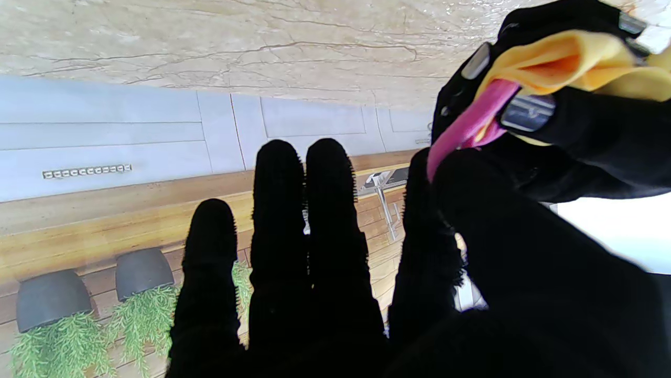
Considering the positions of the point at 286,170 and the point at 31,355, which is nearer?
the point at 286,170

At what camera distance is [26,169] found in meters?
0.287

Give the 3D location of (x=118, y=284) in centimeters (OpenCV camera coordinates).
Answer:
(-24.9, 11.0, 32.7)

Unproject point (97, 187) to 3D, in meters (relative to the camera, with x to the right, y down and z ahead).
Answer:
(-0.273, -0.001, 0.326)

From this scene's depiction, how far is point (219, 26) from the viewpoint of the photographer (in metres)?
0.235

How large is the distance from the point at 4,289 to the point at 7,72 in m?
0.207

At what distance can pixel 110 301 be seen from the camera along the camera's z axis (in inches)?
12.60

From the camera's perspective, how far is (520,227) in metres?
0.062

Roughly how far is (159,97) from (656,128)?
445mm

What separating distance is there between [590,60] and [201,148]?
1.364ft

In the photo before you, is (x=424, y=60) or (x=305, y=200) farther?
(x=424, y=60)

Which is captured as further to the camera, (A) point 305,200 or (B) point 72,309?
(B) point 72,309

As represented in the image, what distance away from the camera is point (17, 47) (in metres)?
0.223

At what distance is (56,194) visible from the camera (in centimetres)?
30.2

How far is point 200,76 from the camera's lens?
0.337 metres

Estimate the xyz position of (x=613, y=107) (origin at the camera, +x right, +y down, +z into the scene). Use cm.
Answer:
(9.8, -2.8, 9.9)

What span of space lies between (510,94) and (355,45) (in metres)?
0.244

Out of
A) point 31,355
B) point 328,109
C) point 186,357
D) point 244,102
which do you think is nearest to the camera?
point 186,357

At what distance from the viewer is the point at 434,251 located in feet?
0.364

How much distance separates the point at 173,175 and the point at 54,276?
0.159 m

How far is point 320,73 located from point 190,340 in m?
0.349

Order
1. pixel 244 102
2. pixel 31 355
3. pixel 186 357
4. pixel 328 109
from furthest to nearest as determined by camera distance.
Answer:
pixel 328 109, pixel 244 102, pixel 31 355, pixel 186 357

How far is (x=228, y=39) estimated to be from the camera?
0.258m
